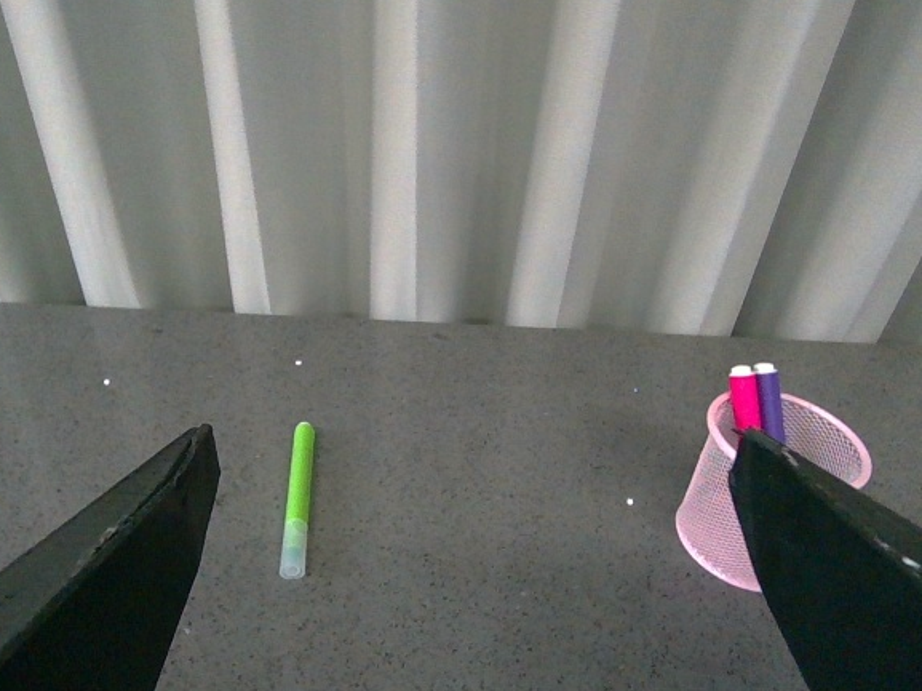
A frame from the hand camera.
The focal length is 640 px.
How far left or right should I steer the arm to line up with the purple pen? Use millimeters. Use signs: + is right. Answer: 203
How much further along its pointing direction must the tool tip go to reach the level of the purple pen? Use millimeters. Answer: 230
